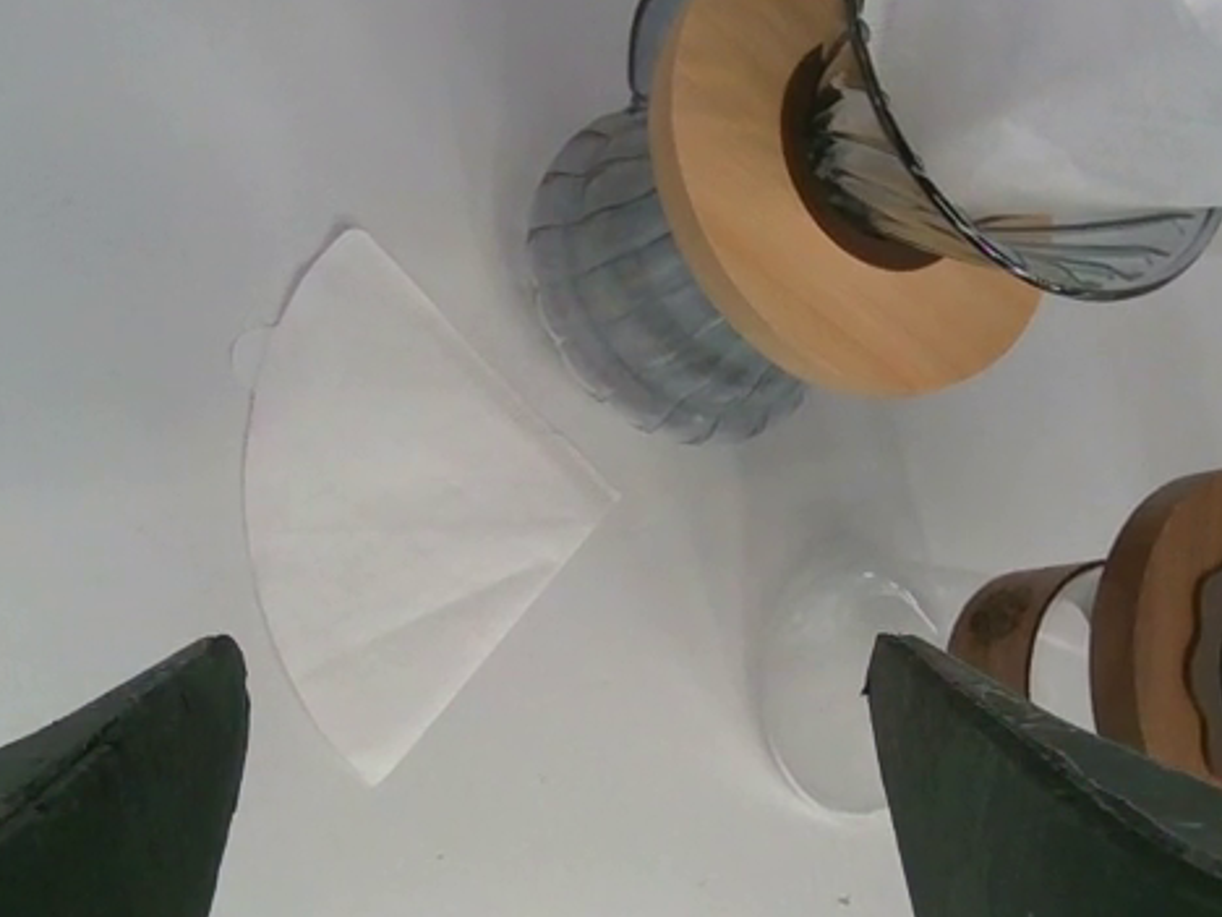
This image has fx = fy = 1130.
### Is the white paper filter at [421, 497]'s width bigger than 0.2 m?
No.

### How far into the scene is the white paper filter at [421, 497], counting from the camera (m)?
0.328 m.

